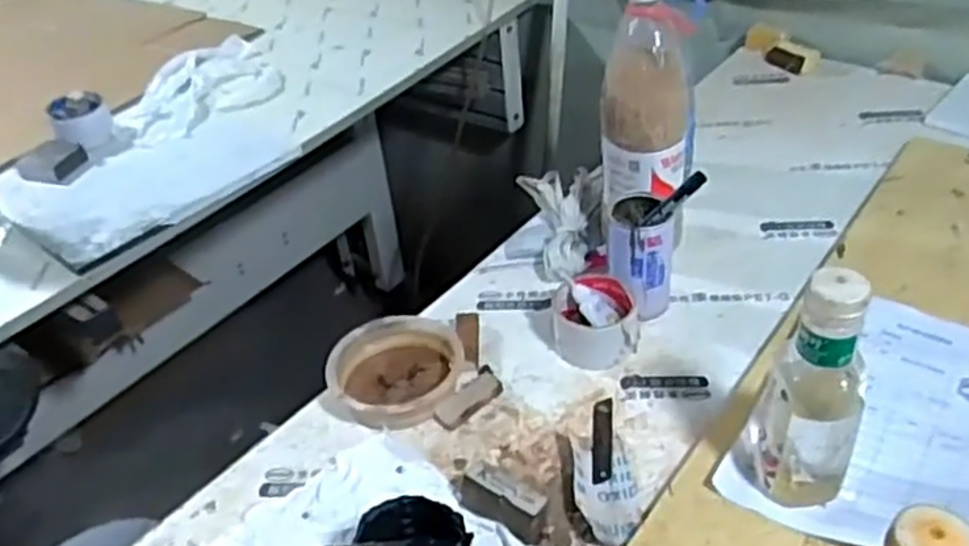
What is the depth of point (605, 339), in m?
0.800
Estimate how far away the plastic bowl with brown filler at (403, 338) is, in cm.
80.2
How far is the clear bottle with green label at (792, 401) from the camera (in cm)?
61.3
